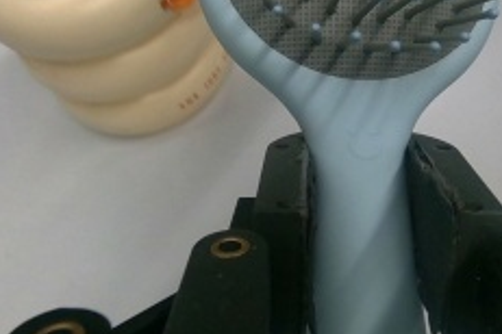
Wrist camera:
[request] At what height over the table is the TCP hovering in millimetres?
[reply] 124
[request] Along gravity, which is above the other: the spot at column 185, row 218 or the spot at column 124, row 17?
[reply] spot at column 124, row 17
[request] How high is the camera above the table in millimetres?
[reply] 228
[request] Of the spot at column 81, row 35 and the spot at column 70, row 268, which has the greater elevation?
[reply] spot at column 81, row 35
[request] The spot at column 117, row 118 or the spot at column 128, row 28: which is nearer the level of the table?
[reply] spot at column 117, row 118
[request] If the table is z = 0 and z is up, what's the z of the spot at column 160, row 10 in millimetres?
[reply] 82
